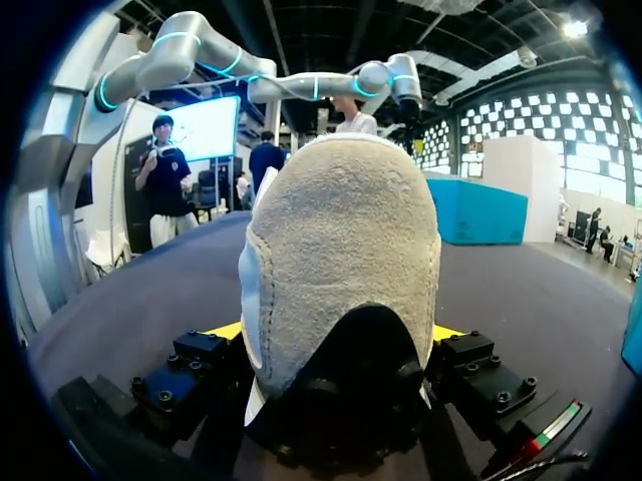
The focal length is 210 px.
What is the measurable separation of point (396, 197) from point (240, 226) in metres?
0.548

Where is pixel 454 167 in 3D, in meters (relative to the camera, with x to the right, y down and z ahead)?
(3.712, -2.430, 5.464)

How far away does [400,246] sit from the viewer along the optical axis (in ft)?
0.204

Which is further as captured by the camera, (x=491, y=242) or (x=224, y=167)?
(x=224, y=167)

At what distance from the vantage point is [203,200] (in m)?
3.177

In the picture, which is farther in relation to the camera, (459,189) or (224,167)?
(224,167)

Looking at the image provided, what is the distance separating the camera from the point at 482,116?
13.319 feet

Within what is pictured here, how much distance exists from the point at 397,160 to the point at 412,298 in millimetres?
45

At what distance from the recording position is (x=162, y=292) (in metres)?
0.181

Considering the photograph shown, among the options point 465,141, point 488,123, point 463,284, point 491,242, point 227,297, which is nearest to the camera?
point 227,297

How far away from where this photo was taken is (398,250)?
0.062 metres

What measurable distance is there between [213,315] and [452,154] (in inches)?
280.52

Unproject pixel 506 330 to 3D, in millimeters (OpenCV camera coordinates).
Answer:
(156, 77, 134)

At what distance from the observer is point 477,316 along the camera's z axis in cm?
16.3

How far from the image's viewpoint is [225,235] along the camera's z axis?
1.421 ft

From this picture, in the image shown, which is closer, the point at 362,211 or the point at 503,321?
the point at 362,211

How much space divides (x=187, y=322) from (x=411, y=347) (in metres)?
0.179

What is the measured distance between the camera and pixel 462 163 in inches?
203.10

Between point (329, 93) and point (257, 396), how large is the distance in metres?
0.821

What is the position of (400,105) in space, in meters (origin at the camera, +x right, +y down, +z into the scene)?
(0.214, -0.459, 0.555)

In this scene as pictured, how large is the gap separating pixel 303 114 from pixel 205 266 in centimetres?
660.2

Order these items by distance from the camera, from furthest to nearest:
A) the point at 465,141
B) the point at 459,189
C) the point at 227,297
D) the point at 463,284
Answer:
the point at 465,141 > the point at 459,189 > the point at 463,284 > the point at 227,297

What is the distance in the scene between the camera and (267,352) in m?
0.058
